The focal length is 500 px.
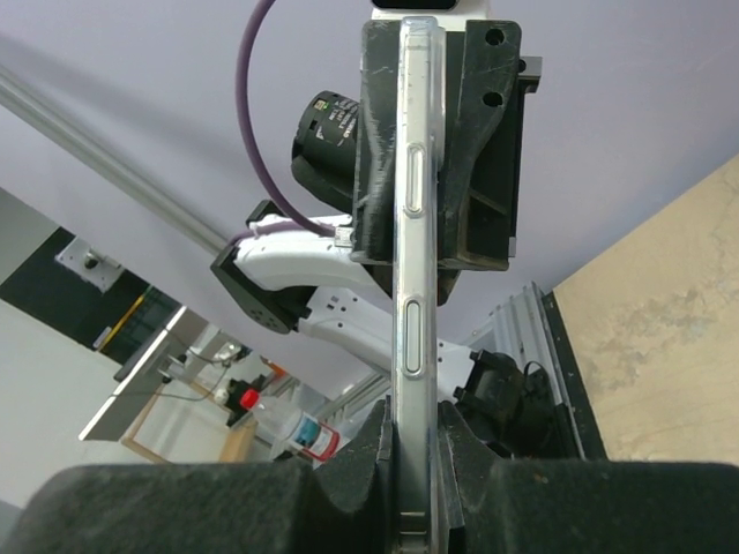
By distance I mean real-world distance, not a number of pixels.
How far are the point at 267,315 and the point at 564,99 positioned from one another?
0.48 m

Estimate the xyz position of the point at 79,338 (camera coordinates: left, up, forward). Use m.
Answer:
(0.642, -0.139, 1.183)

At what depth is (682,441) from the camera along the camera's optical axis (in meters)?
0.46

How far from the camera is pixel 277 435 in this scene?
92.8cm

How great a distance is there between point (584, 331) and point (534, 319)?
112 mm

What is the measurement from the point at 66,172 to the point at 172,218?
363 millimetres

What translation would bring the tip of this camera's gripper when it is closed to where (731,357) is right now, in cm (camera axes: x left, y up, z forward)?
(-35.6, -5.4, 32.5)

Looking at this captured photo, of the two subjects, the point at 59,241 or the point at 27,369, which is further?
the point at 27,369

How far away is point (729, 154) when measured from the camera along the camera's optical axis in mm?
662

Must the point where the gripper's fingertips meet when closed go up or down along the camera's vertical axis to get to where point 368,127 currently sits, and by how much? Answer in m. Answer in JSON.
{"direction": "up", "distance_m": 0.082}

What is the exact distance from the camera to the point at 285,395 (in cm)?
151.5

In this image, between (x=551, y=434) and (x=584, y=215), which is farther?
(x=584, y=215)

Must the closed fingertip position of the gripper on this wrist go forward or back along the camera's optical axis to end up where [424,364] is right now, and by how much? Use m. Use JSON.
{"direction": "back", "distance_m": 0.029}

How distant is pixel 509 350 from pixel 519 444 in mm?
225

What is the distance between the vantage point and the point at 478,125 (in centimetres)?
17.7

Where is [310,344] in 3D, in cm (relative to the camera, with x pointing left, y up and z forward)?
(13.0, -15.3, 115.1)

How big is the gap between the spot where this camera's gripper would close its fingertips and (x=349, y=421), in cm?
94.5

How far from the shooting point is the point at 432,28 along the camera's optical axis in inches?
5.52

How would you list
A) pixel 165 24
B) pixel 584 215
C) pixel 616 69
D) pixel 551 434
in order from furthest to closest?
pixel 584 215 → pixel 165 24 → pixel 616 69 → pixel 551 434

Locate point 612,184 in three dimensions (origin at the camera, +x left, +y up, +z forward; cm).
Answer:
(-36.1, 13.8, 71.0)

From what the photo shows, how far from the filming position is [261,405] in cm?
91.3

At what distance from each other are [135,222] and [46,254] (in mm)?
265

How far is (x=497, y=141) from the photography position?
0.20m

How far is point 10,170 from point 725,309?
1227 millimetres

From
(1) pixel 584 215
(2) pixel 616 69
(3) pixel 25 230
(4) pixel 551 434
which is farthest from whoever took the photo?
(3) pixel 25 230

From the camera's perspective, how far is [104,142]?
2.588ft

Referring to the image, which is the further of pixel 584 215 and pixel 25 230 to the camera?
pixel 25 230
